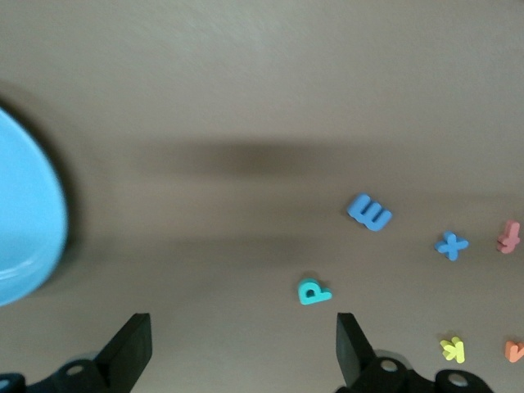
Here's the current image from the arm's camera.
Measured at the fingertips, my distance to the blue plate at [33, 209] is 219 mm.
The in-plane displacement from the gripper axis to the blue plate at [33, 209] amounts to 186 mm to the left and 45 mm up.
